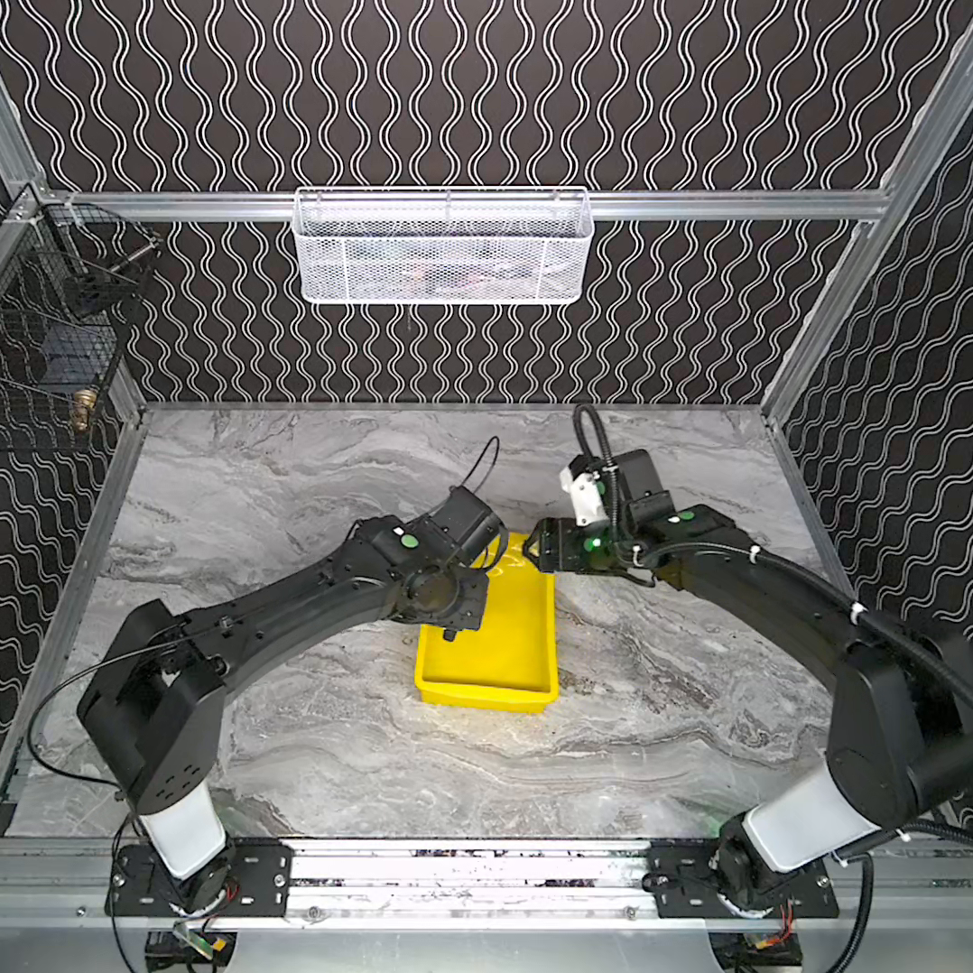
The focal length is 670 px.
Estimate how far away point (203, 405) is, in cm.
126.6
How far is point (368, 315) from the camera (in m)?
1.131
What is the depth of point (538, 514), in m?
1.080
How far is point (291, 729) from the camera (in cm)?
87.4
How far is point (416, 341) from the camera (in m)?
1.170
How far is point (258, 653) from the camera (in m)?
0.488
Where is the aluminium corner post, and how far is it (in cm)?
(877, 239), 97.2 cm
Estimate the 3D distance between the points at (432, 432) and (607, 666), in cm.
49.2
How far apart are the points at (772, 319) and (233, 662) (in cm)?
104.7
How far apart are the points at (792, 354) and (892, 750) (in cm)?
88.3
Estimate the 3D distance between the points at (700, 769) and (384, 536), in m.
0.546
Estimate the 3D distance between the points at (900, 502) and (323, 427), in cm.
89.1
